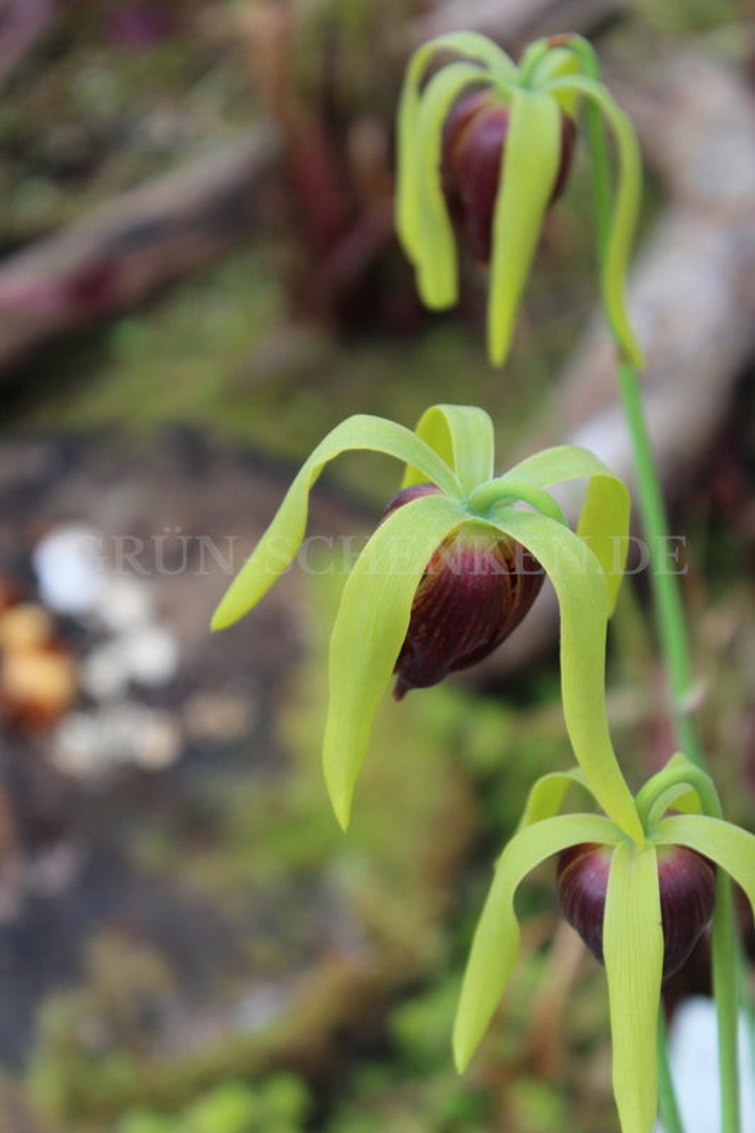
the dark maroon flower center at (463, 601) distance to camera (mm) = 214
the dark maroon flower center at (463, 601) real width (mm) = 21
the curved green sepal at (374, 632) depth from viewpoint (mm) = 200
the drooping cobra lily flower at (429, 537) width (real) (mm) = 51
